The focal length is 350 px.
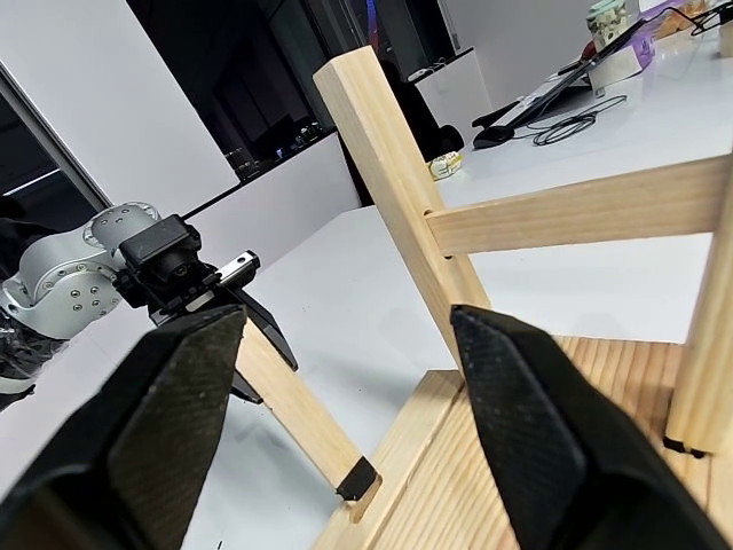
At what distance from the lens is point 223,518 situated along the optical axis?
0.269 meters

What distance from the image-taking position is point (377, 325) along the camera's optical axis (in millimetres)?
395

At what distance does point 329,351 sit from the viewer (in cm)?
39.8

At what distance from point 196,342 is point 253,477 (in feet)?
0.862

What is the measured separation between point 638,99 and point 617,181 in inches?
26.59

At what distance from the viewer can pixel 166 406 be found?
0.064m

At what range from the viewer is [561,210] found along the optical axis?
15.0 cm

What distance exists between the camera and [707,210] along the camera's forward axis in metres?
0.120

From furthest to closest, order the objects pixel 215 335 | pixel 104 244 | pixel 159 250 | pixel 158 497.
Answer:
pixel 104 244 → pixel 159 250 → pixel 215 335 → pixel 158 497

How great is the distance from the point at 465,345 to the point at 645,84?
0.861m

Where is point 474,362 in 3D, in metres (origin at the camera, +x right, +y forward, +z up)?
(0.030, 0.088, -0.017)

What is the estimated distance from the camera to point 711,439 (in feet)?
0.459

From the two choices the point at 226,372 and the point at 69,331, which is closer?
the point at 226,372

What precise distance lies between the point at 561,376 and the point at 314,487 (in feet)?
0.778

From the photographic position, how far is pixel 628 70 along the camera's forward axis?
0.725 meters

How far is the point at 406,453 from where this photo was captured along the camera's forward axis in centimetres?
21.5

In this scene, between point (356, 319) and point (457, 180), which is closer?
point (356, 319)

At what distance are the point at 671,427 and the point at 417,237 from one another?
143mm

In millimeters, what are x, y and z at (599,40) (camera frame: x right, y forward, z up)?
(615, 874, 643)

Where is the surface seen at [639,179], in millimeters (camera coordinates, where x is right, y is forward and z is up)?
(105, 129, 43)

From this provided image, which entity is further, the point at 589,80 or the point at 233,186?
the point at 233,186

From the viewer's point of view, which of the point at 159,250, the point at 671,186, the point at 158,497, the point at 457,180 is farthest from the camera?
the point at 457,180

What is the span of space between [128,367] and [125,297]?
0.224 metres
